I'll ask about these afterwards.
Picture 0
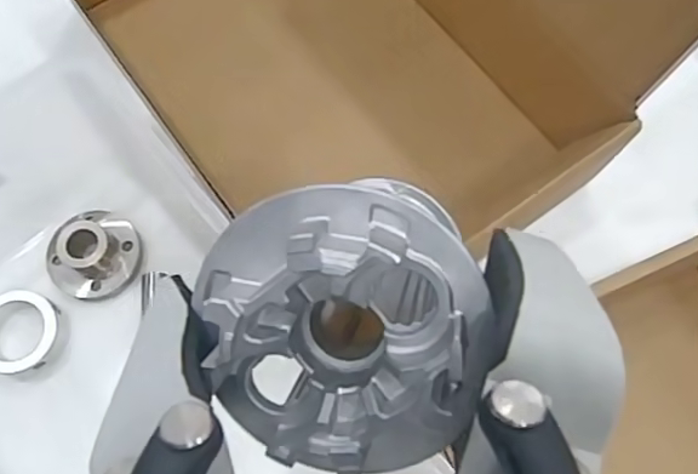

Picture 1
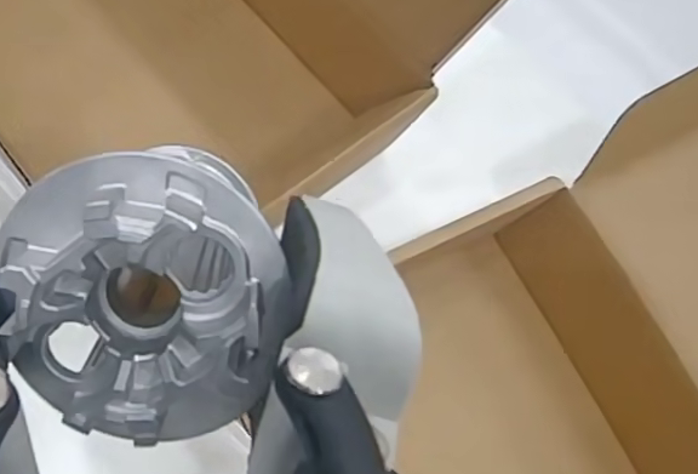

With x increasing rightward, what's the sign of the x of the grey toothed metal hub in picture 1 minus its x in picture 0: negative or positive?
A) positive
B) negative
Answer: B
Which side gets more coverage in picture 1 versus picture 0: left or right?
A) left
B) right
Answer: B
